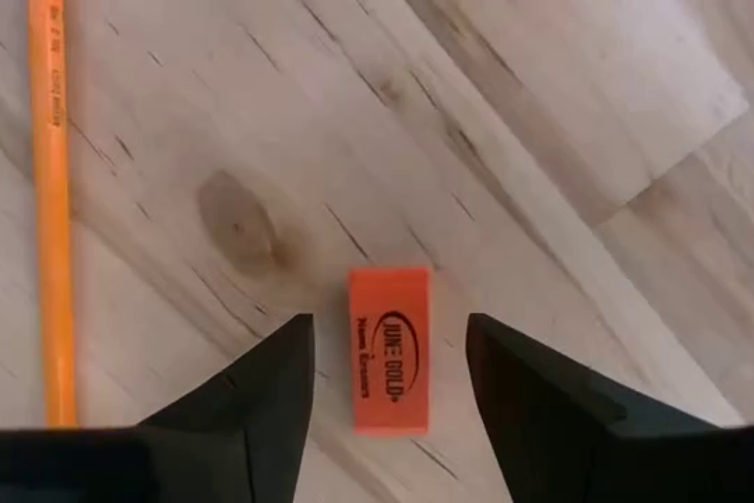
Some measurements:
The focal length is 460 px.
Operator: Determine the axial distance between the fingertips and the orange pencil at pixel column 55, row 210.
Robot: 1.3 centimetres.
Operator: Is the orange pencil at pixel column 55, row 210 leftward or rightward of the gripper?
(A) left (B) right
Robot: A
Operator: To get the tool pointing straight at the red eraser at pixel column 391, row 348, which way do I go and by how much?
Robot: Left by 0.2 centimetres, down by 0.3 centimetres.
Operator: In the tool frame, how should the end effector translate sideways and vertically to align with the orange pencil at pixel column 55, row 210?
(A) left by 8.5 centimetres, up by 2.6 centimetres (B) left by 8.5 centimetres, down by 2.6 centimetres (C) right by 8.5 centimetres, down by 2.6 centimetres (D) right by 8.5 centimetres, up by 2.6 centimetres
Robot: A
